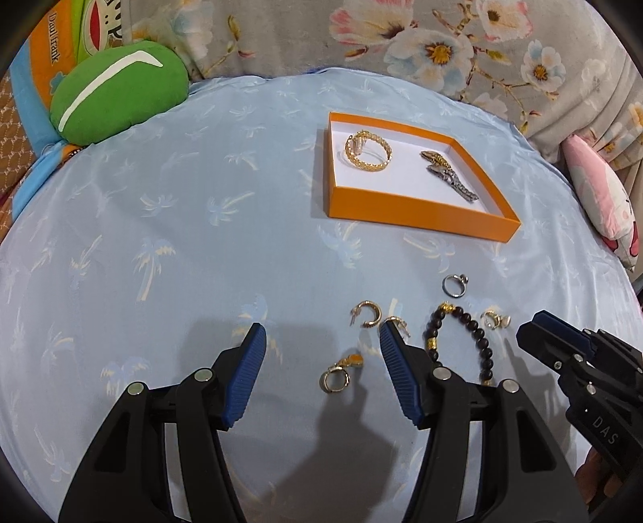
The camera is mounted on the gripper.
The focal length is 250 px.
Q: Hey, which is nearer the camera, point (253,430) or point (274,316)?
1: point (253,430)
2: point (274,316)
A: 1
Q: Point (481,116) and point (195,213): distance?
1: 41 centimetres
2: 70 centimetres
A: 2
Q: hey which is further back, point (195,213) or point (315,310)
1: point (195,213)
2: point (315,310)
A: 1
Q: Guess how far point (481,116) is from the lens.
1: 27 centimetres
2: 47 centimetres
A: 2
